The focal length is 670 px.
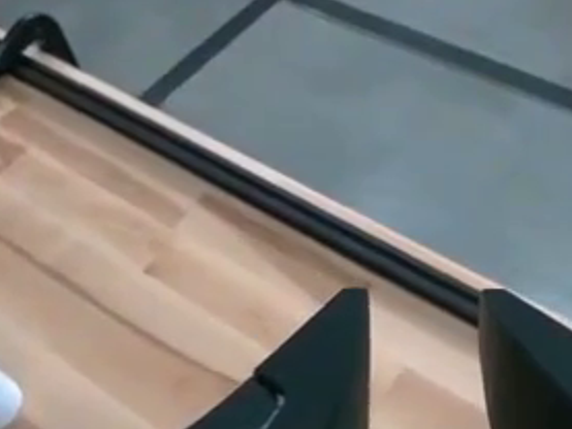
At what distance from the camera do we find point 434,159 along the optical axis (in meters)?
1.72

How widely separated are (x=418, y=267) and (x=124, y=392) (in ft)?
0.76

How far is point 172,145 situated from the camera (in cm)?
63.0

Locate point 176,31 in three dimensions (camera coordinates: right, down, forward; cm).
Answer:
(-33.2, -57.0, 215.9)

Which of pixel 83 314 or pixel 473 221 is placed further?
pixel 473 221

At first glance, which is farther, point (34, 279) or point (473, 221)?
point (473, 221)

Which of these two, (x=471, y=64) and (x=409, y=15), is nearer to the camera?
(x=471, y=64)

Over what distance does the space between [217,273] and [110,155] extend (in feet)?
0.56

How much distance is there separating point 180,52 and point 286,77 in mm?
350

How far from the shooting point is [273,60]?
2.03m

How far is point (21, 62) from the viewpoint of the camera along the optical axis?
0.72m

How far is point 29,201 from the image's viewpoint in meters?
0.62

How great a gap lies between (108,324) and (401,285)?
226 millimetres

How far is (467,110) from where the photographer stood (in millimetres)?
1816

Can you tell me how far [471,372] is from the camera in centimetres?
46.6

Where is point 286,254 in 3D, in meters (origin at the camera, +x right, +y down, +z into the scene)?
(0.002, 0.032, 0.550)

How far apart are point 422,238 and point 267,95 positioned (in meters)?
0.65

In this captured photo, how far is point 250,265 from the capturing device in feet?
1.80

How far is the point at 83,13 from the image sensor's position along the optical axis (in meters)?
2.27

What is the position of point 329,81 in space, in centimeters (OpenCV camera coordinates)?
(13.1, -38.4, 194.4)

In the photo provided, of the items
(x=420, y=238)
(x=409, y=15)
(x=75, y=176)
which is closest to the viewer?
(x=75, y=176)

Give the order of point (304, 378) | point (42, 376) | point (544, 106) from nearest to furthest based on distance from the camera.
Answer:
point (304, 378)
point (42, 376)
point (544, 106)

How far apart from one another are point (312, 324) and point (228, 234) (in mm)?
482
